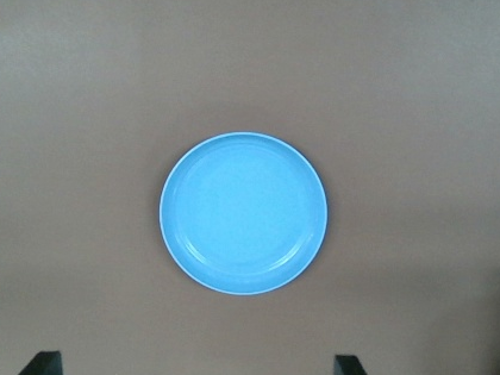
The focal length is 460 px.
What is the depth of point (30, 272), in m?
0.598
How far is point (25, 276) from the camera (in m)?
0.599
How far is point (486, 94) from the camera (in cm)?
53.5
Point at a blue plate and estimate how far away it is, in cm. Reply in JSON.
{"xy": [244, 205], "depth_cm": 56.4}
